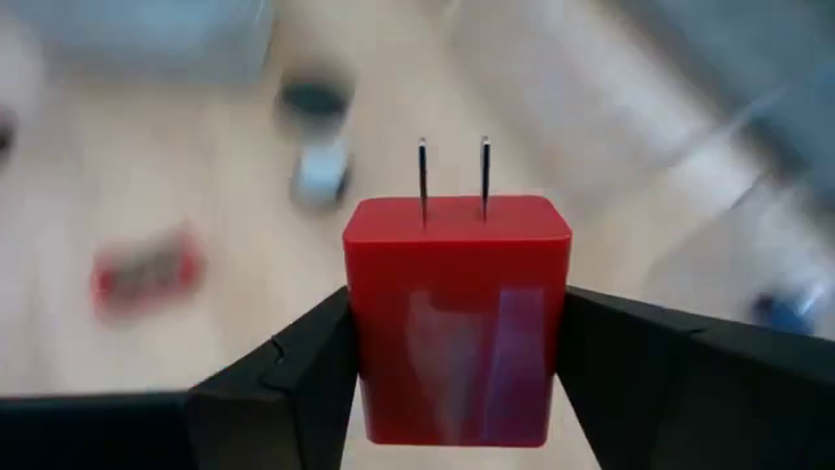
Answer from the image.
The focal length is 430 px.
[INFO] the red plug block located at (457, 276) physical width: 4.3cm
